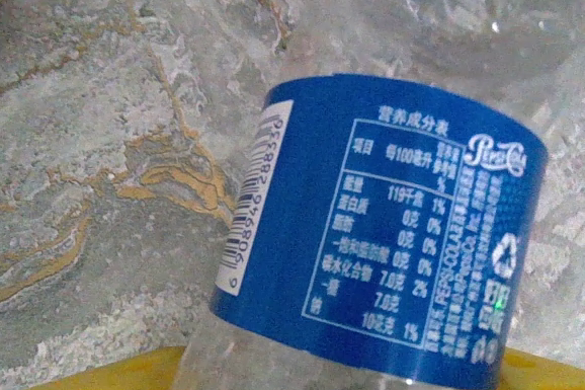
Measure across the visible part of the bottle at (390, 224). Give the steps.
Actual span ~ 4.8 cm
Edges: (241, 190), (523, 255)
Span in the image = sqrt((523 - 241)**2 + (255 - 190)**2) = 289 px
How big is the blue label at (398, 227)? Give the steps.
Actual span ~ 4.7 cm
Edges: (242, 192), (524, 256)
Span in the image = sqrt((524 - 242)**2 + (256 - 192)**2) = 289 px
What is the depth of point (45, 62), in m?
0.107
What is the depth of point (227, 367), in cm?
10.6
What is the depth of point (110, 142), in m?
0.108
